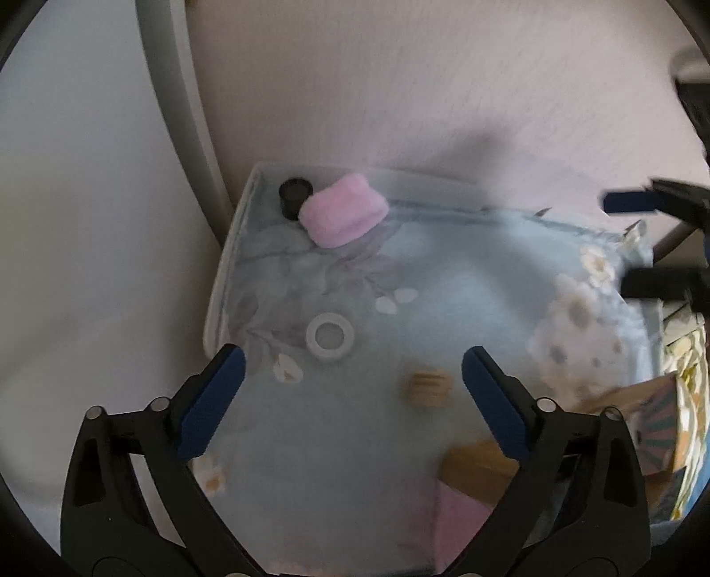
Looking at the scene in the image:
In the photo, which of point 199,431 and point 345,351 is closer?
point 199,431

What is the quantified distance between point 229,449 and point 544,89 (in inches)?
17.73

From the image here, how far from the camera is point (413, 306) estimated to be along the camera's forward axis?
0.258 m

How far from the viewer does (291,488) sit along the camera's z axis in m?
0.172

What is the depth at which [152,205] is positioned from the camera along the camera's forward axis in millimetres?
170

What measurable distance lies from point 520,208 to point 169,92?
44.6cm

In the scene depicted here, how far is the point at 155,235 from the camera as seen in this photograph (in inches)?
7.02

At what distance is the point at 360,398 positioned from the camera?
0.215 m

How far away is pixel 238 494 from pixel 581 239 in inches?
22.62

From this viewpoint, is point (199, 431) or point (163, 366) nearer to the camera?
point (199, 431)

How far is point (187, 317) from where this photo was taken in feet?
0.750

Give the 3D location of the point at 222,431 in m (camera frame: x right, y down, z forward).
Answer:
(-0.111, 0.126, 0.187)

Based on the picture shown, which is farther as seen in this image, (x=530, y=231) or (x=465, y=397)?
(x=530, y=231)

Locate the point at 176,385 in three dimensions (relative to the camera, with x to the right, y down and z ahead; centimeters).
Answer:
(-16.8, 9.7, 20.4)

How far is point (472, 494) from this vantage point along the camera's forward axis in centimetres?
12.8

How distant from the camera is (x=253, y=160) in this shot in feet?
0.881

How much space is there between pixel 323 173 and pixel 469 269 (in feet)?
0.638

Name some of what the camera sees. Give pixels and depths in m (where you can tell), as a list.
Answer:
- box (484, 466)
- desk (466, 284): 0.276 m
- black cap (294, 195): 0.270 m
- pink roll (343, 216): 0.258 m
- white ring (329, 336)
